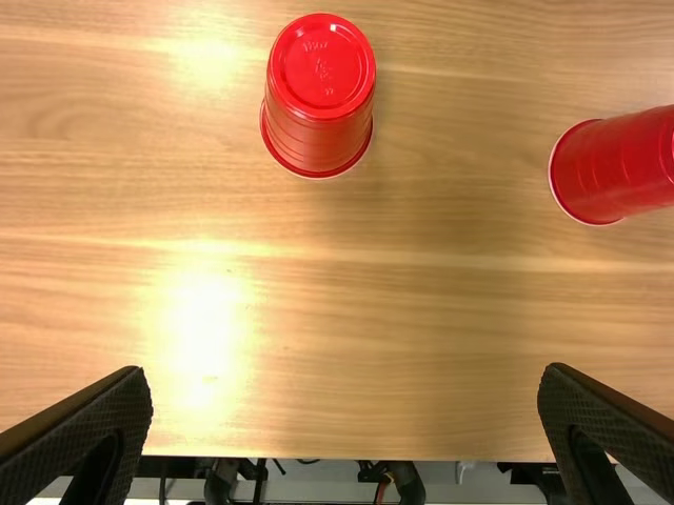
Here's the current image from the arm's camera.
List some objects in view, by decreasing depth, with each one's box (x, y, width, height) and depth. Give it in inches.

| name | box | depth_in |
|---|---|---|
| red plastic cup | [549, 106, 125, 119] | 12.1 |
| red plastic cup | [260, 14, 116, 165] | 9.4 |

